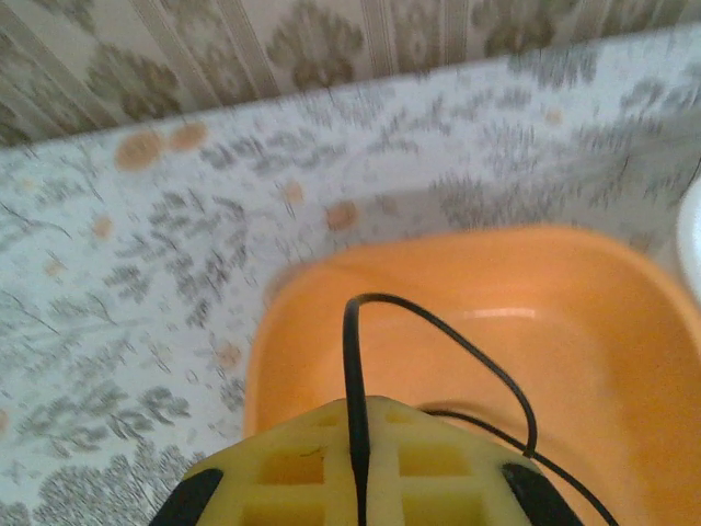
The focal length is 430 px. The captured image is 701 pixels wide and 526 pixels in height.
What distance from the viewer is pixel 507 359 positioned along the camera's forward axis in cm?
20.6

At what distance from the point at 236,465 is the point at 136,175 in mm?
298

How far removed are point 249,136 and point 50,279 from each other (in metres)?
0.166

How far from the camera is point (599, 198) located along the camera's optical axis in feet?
0.778

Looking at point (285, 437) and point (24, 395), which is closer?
point (285, 437)

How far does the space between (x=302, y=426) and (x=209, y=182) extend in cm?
25.0

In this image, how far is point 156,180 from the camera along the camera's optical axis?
0.304 meters

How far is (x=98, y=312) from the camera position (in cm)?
26.7

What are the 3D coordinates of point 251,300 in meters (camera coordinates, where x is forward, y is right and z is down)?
(0.251, -0.060, 0.022)

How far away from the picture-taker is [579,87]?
270mm

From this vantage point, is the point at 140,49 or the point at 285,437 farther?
the point at 140,49

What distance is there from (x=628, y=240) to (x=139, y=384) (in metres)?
0.281

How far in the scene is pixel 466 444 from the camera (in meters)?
0.069

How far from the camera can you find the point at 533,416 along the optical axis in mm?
193

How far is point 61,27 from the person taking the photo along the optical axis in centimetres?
27.5

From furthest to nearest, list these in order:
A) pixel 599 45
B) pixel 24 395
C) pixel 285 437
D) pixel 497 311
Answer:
1. pixel 599 45
2. pixel 24 395
3. pixel 497 311
4. pixel 285 437

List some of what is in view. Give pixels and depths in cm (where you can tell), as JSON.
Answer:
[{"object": "orange tray", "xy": [613, 275], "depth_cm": 16.4}, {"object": "separated black cable", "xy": [353, 363]}]

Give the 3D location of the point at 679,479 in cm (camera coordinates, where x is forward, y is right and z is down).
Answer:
(15.6, 12.0, 8.0)
